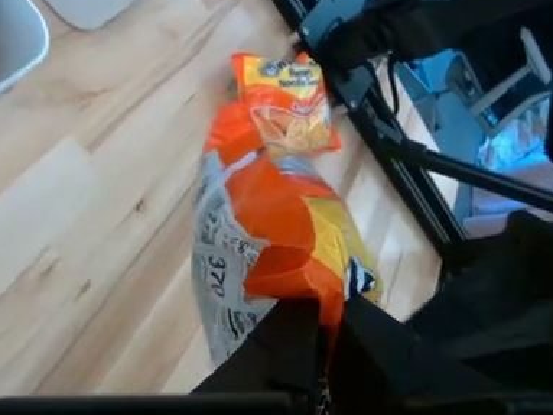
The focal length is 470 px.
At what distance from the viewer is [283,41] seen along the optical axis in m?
0.570

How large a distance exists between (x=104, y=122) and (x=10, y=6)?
11.6 centimetres

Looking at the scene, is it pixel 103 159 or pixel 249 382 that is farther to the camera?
pixel 103 159

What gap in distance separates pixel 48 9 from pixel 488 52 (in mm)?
3787

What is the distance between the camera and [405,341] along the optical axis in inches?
2.86

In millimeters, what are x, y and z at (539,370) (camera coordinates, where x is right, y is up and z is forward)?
(104, -65, 183)

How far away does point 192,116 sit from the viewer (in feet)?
1.419

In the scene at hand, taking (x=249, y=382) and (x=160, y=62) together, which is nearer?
(x=249, y=382)

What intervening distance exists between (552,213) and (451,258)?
0.190m

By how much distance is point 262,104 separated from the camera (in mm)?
459

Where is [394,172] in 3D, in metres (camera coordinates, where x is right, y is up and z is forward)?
(0.173, 0.050, 0.689)

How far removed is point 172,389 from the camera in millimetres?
352

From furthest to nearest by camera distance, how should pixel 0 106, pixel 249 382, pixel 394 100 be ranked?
pixel 394 100, pixel 0 106, pixel 249 382

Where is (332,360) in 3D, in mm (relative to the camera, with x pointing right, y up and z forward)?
(11, -30, 89)

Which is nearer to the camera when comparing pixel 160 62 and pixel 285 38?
pixel 160 62

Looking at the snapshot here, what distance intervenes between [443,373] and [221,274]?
6.1cm

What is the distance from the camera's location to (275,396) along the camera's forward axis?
0.116 ft

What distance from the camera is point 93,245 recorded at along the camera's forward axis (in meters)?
0.333

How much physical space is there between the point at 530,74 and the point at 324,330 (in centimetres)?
405.7

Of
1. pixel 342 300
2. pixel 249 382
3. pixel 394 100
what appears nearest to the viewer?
pixel 249 382

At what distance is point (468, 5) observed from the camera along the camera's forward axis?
462 mm

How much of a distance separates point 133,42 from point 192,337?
25.3 cm

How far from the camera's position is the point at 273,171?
0.114 metres
